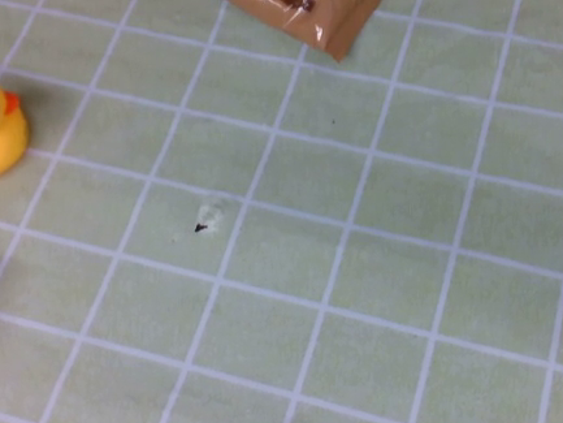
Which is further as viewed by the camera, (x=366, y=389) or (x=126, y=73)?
(x=126, y=73)

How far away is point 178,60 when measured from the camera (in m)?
0.402

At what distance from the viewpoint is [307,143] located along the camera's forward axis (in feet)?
1.218

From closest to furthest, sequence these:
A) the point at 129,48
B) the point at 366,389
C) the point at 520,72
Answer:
the point at 366,389
the point at 520,72
the point at 129,48

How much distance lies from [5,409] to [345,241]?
0.157m

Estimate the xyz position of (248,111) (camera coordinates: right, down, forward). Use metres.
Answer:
(-0.016, -0.048, 0.383)

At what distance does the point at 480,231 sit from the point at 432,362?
64mm

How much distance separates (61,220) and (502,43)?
0.226 metres

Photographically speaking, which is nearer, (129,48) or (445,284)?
(445,284)

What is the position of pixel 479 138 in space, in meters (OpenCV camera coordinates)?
(0.092, -0.034, 0.362)

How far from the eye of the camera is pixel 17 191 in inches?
14.86

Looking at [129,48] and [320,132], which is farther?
[129,48]

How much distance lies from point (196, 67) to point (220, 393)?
0.166 metres

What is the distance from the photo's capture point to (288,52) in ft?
1.302

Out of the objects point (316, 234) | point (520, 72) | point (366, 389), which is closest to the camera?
point (366, 389)

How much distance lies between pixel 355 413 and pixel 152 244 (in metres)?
0.118

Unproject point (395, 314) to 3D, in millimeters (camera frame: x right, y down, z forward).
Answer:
(48, 43, 328)

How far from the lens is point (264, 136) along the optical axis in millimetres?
376

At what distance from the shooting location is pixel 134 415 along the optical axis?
322 mm

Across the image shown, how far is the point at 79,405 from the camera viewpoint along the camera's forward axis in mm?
327

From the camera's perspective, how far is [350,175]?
14.21 inches

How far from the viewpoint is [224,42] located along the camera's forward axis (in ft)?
1.327

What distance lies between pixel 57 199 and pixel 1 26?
11.1 cm
